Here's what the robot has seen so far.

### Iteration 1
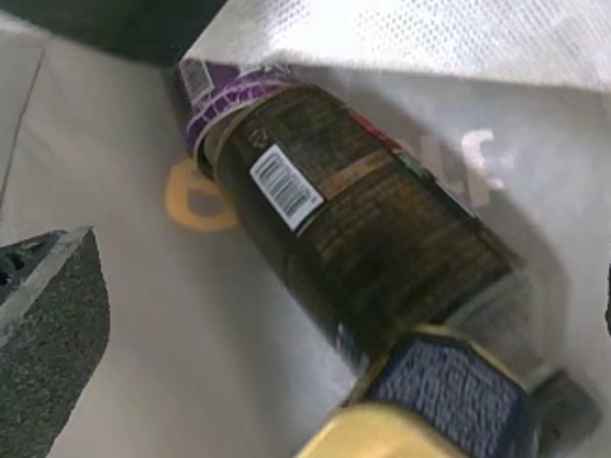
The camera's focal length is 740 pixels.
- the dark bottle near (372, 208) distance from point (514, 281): 5.3 cm
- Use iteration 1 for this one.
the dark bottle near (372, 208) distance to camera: 24.7 cm

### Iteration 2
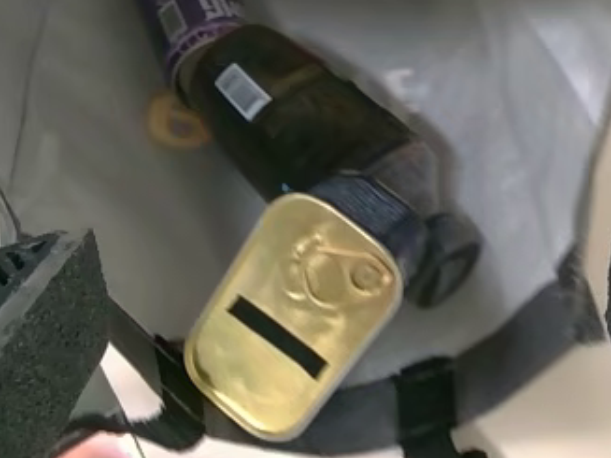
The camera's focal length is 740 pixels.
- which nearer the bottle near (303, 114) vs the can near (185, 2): The bottle
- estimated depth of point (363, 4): 42.7 cm
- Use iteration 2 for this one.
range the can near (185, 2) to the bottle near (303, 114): 11.3 cm
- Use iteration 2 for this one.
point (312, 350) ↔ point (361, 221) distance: 5.2 cm

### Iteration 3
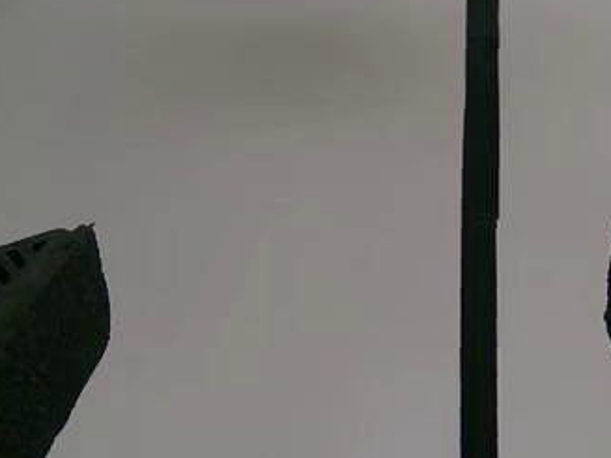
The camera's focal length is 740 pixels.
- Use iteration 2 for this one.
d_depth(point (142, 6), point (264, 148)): 7.8 cm
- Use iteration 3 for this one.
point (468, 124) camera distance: 38.8 cm
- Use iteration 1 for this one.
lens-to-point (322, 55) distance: 14.0 cm
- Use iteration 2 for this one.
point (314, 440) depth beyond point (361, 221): 5.1 cm
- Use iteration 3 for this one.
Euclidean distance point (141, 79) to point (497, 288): 22.3 cm
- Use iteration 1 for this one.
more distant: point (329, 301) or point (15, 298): Point (329, 301)
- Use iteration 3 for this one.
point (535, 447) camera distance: 34.8 cm
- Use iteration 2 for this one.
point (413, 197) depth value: 31.0 cm
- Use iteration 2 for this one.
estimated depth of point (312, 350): 27.7 cm
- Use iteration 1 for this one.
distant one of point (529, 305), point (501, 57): Point (529, 305)
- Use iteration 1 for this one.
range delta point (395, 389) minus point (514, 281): -4.7 cm
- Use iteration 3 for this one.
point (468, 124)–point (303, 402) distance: 16.8 cm
